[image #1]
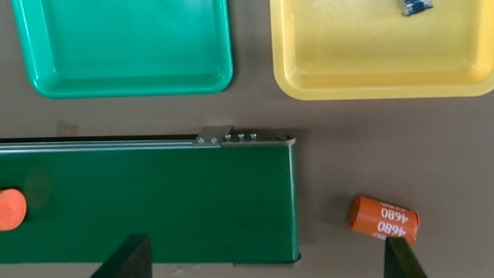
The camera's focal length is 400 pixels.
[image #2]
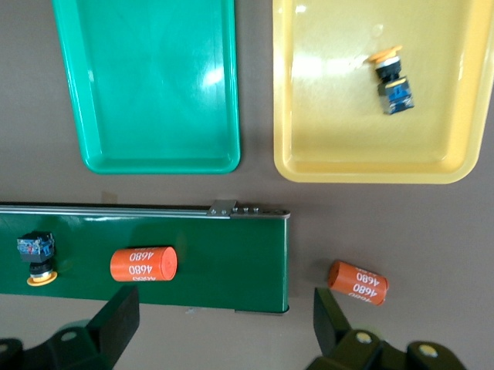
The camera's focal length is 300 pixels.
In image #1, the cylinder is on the right.
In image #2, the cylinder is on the left.
